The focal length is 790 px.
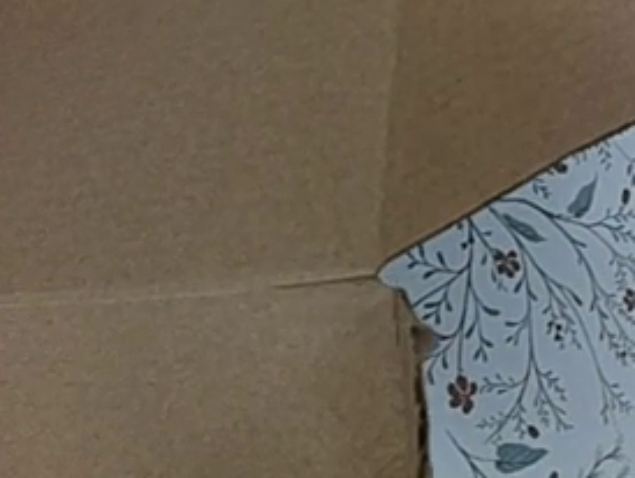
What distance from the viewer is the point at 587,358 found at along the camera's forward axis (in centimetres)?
43.2

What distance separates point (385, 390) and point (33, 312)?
7.1 cm

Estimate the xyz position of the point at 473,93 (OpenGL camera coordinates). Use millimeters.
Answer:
(25, 23, -122)

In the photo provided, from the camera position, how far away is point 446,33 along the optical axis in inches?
5.29

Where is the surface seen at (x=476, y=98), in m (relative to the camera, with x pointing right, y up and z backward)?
(0.025, 0.022, -0.121)

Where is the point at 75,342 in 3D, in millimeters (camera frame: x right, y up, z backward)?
(-43, -19, -137)

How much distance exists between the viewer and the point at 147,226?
0.473 ft

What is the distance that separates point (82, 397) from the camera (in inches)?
5.17

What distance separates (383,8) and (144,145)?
5.5 centimetres

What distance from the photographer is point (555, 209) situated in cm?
43.8

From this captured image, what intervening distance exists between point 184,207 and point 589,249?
35.1cm

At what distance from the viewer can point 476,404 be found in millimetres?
408

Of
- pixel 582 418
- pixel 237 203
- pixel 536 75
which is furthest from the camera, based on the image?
pixel 582 418

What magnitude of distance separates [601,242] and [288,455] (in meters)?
0.374

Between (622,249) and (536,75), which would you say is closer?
(536,75)

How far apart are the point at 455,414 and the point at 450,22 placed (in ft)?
0.988

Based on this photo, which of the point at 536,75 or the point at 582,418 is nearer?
the point at 536,75

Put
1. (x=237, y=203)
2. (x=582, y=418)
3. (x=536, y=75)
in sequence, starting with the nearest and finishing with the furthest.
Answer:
(x=536, y=75), (x=237, y=203), (x=582, y=418)

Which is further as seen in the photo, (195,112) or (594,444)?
(594,444)

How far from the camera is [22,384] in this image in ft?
0.450

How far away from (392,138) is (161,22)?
0.078m

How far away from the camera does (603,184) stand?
0.451m

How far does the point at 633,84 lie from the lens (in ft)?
0.338
